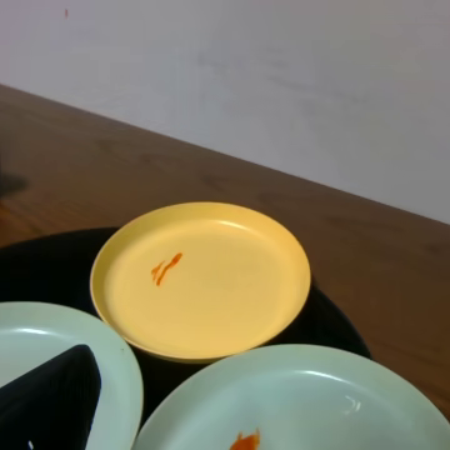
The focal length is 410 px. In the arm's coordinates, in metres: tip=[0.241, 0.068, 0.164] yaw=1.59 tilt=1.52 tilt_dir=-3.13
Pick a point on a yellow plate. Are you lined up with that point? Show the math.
Yellow plate: at (203, 281)
Going straight down, the gripper lands: below the image
Offset right in the image ≈ -0.050 m
Offset up in the image ≈ 0.223 m
Image right, in the arm's axes = (cos(yaw), sin(yaw)) = (cos(1.59), sin(1.59)) = (-0.019, 1.000)
Image up, in the arm's axes = (-sin(yaw), cos(yaw)) = (-1.000, -0.019)
Move = offset right × image right + offset up × image up = -0.050 × (-0.019, 1.000) + 0.223 × (-1.000, -0.019) = (-0.222, -0.054) m
Goal = tip + move = (0.241, 0.068) + (-0.222, -0.054) = (0.019, 0.014) m
Distance to move = √((-0.222)² + (-0.054)²) = 0.228 m
Lined up (within 0.02 m)? 0.228 ≥ 0.02, so no
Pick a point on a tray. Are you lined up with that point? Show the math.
Tray: at (341, 318)
Going straight down, the gripper lands: below the image
Offset right in the image ≈ 0.077 m
Offset up in the image ≈ 0.219 m
Image right, in the arm's axes = (cos(yaw), sin(yaw)) = (cos(1.59), sin(1.59)) = (-0.019, 1.000)
Image up, in the arm's axes = (-sin(yaw), cos(yaw)) = (-1.000, -0.019)
Move = offset right × image right + offset up × image up = 0.077 × (-0.019, 1.000) + 0.219 × (-1.000, -0.019) = (-0.220, 0.073) m
Goal = tip + move = (0.241, 0.068) + (-0.220, 0.073) = (0.021, 0.141) m
Distance to move = √((-0.220)² + 0.073²) = 0.232 m
Lined up (within 0.02 m)? 0.232 ≥ 0.02, so no
